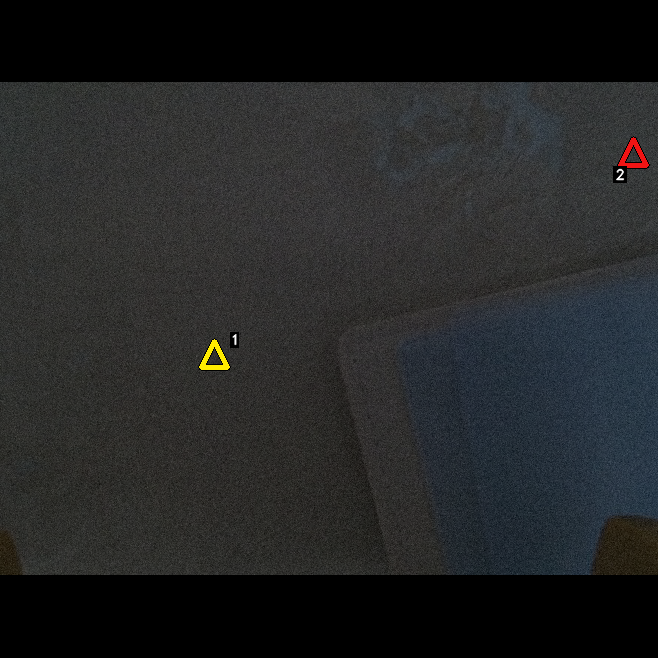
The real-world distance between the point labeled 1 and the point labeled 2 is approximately 0.10 m.
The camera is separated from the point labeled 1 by 0.13 m.
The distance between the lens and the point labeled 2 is 0.13 m.
